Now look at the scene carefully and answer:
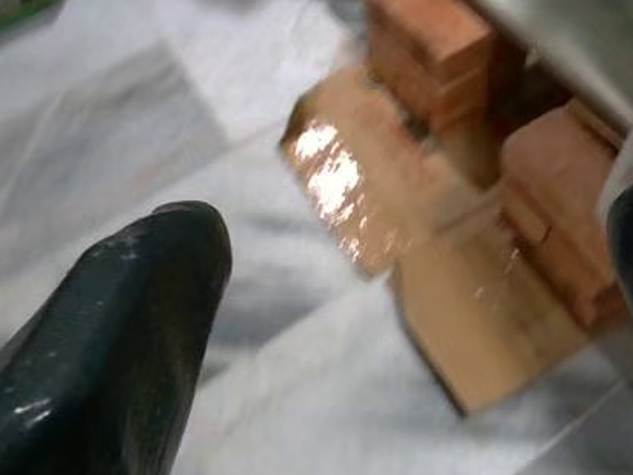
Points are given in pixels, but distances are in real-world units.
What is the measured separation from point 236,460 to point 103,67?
0.706m

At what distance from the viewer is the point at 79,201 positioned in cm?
97.4

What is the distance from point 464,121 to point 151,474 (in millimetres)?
879

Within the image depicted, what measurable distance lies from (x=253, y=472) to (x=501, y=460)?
286 mm

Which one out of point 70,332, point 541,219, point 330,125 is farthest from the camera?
point 330,125

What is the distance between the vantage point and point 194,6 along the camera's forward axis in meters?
1.142

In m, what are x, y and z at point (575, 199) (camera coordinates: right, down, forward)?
(0.281, -0.040, 0.651)

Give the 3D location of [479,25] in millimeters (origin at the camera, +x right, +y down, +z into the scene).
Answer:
(212, -276, 779)

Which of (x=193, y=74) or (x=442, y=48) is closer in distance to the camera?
(x=442, y=48)

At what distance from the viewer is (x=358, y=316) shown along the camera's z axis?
0.821 metres

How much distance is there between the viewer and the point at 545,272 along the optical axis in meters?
0.783

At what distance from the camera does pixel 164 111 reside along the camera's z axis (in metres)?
1.032

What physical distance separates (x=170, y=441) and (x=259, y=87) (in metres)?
0.984

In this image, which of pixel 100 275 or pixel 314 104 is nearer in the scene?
pixel 100 275

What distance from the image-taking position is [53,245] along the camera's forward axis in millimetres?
944

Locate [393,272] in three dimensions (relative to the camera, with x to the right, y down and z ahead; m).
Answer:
(0.104, 0.046, 0.837)

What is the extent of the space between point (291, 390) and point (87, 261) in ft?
2.427

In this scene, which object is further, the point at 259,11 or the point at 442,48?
the point at 259,11

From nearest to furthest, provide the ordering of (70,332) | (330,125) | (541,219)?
(70,332) < (541,219) < (330,125)

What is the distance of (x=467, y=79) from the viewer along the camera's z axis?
827mm

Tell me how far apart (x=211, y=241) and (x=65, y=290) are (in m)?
0.029

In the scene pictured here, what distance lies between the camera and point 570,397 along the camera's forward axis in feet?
2.397

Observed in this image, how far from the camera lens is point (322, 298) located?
0.840 meters
